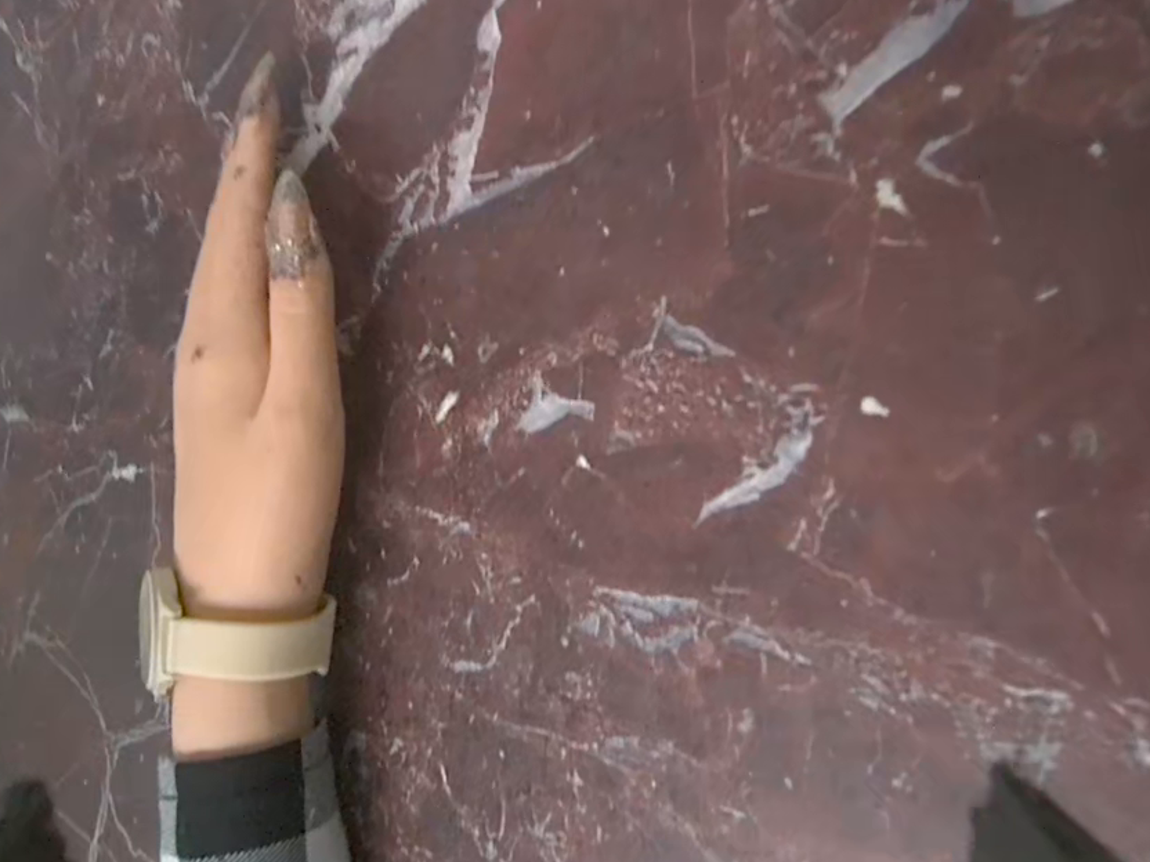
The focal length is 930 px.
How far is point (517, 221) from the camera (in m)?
0.261
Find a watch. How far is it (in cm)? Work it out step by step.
Position in the image: (260, 651)
Opposite edges: (140, 632), (332, 632)
Apparent size = 332 - 140 = 192 px
Real size ≈ 5.9 cm
Depth = focal length * real size / apparent size = 930 * 5.9 / 192 = 28.6 cm
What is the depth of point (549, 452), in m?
0.246
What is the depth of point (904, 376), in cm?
18.7
